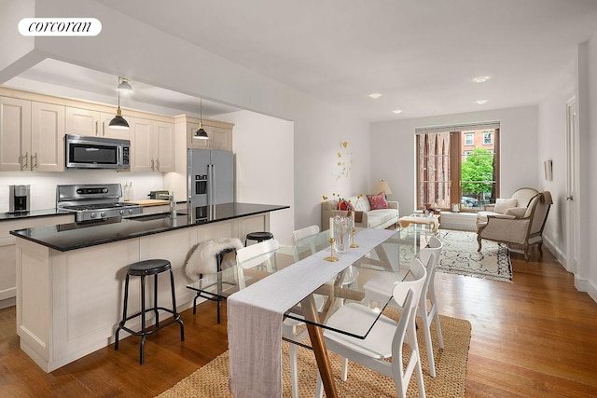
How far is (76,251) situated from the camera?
85.9 inches

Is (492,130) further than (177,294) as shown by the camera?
Yes

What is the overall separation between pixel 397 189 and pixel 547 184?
2.93 m

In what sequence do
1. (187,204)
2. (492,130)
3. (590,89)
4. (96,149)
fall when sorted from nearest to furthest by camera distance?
(590,89) < (96,149) < (187,204) < (492,130)

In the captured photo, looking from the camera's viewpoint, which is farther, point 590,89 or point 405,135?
point 405,135

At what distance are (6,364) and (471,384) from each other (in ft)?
10.1

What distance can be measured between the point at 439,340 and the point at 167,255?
91.1 inches

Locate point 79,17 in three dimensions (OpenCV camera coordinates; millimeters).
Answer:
(-1564, -1301, 2260)

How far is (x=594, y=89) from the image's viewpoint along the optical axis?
3148 millimetres

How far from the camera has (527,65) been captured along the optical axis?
3.94 metres

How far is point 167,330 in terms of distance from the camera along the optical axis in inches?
105

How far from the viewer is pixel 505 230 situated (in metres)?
4.70

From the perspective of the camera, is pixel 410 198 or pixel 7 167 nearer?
pixel 7 167

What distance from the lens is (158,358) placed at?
88.9 inches

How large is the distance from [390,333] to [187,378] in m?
1.32

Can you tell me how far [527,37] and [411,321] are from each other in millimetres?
3189

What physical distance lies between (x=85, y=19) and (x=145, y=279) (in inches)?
78.5

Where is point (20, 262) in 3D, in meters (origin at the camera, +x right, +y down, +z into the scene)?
(-2.08, 0.47, 2.36)

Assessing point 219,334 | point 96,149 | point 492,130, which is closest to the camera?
point 219,334

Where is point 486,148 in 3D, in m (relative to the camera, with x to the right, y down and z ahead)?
(4.19, -1.12, 7.05)

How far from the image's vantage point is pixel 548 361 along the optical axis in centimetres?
217

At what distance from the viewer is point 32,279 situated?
2.24 metres

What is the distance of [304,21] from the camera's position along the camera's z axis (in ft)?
8.91
